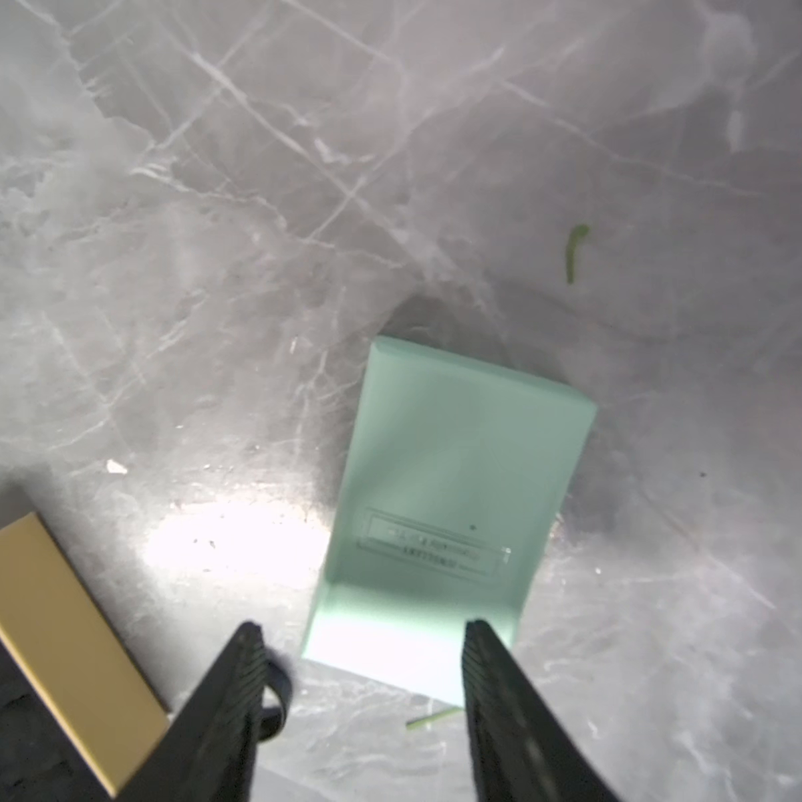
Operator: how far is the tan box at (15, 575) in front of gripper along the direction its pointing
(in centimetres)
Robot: 2.7 cm.
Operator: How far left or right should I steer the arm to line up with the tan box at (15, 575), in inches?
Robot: Left by 3.7 in.
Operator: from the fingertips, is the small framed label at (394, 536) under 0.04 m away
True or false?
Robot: True.
